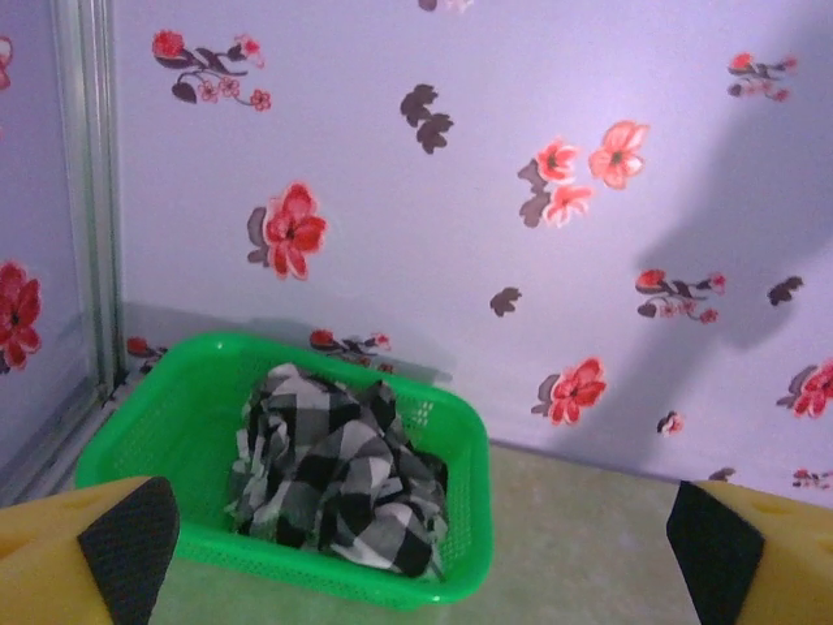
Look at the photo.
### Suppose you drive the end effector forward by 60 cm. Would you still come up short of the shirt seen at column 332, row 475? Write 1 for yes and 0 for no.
0

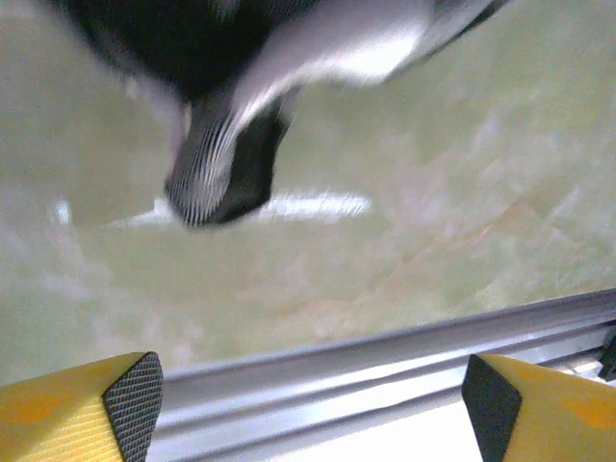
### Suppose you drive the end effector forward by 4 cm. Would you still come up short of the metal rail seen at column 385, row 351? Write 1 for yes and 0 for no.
1

